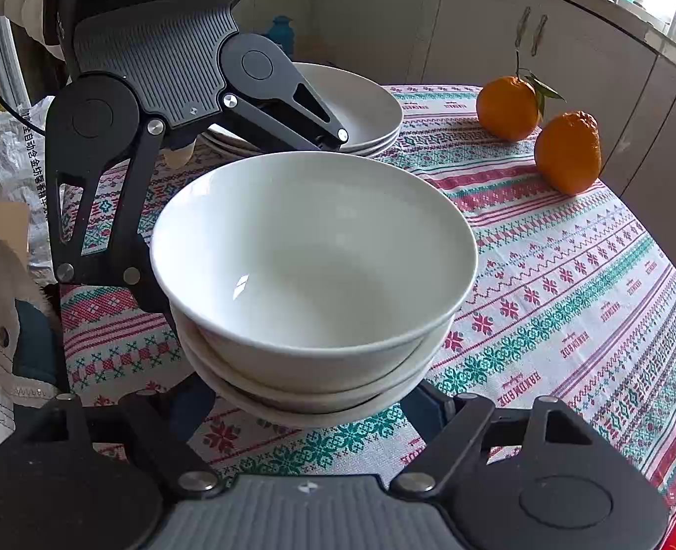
[request] From the camera's point of view, is the point at column 402, row 82 or the point at column 249, row 114 farther away?
[reply] Of the point at column 249, row 114 and the point at column 402, row 82, the one farther from the camera is the point at column 402, row 82.
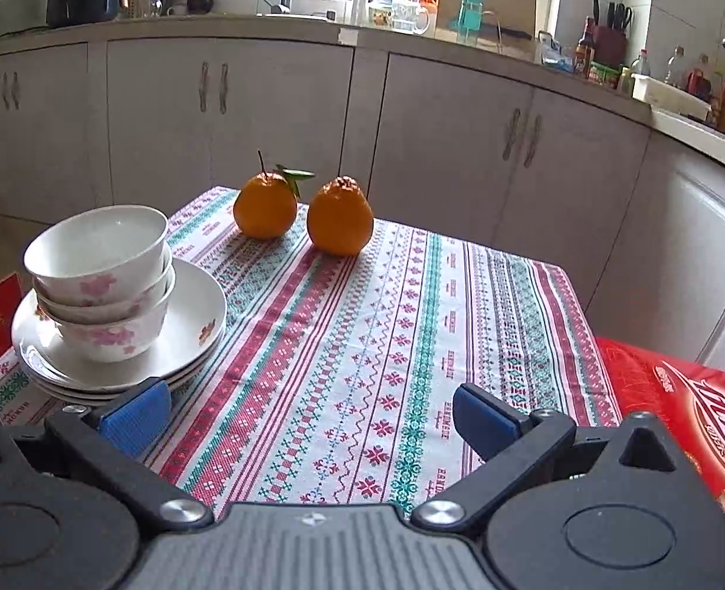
[request] From the camera's point of view, is the point at column 95, row 309 or the point at column 601, row 234 farther away?
[reply] Of the point at column 601, row 234 and the point at column 95, row 309, the one farther from the camera is the point at column 601, row 234.
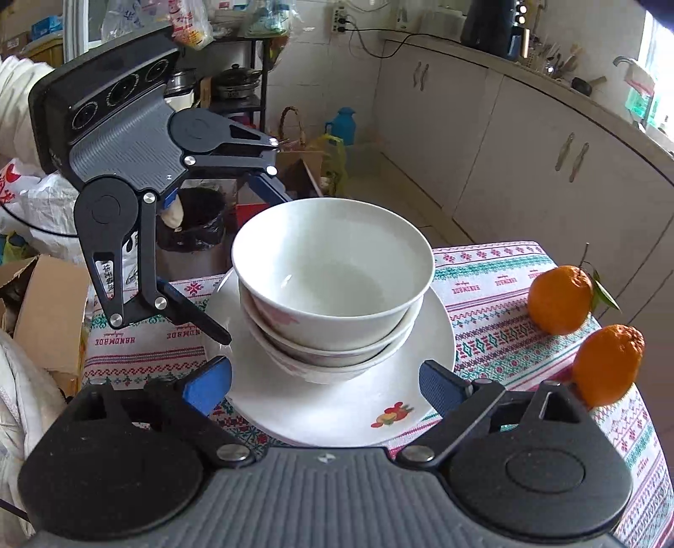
[request] From the camera's point of view, is the point at column 381, row 532 or the point at column 240, row 92 farther away?
[reply] Of the point at column 240, row 92 and the point at column 381, row 532, the one farther from the camera is the point at column 240, row 92.
